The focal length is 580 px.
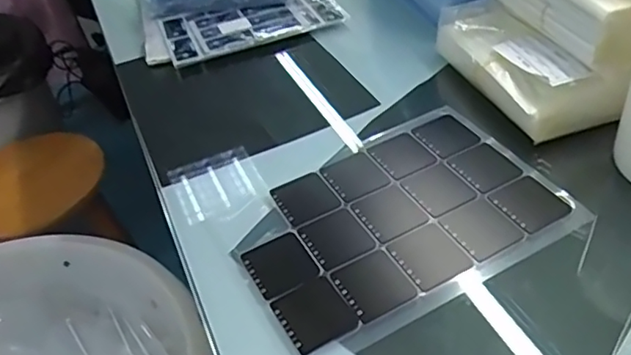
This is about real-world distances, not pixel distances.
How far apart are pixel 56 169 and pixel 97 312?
0.478 m

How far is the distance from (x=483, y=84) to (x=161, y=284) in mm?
472

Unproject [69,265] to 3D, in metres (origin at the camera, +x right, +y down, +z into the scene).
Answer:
(-0.340, 0.123, 0.817)

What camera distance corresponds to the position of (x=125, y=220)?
1.563m

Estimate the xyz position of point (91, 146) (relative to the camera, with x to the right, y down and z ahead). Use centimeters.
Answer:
(-43.5, -6.0, 115.1)

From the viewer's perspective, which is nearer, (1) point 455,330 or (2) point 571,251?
(1) point 455,330

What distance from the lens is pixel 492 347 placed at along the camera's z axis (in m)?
0.399

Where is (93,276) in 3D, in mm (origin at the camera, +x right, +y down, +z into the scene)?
(-305, 137, 811)

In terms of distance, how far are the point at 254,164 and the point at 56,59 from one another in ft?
2.970

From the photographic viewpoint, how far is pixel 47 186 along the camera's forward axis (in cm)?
122.8

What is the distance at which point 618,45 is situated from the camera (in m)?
0.493

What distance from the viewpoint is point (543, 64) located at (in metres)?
0.540

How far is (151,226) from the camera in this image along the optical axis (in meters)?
1.602

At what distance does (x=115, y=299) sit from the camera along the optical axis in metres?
0.807

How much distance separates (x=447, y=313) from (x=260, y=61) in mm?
429

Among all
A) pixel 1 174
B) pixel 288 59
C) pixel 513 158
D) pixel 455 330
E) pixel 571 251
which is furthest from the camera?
pixel 1 174

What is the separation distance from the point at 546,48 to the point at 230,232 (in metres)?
0.351

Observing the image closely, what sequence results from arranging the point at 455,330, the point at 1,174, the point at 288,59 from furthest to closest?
the point at 1,174, the point at 288,59, the point at 455,330

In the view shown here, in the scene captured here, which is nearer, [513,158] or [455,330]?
[455,330]

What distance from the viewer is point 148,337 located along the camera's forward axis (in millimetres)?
782

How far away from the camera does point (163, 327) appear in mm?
790

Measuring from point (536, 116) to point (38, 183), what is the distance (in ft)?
3.395

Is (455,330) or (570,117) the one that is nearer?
(455,330)
